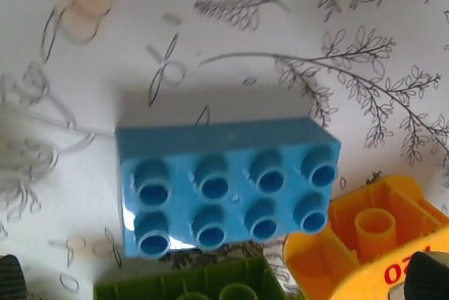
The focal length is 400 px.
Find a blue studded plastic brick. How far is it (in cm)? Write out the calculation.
Position in the image: (205, 187)
Opposite edges: (120, 194), (332, 181)
Size in pixels = sqrt((332 - 120)**2 + (194 - 181)**2) = 212 px
True size ~ 5.9 cm
Distance from the camera = focal length * true size / size in pixels = 400 * 5.9 / 212 = 11.1 cm
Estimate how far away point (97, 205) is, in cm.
12.4
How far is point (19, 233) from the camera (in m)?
0.121
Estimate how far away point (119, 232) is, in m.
0.130
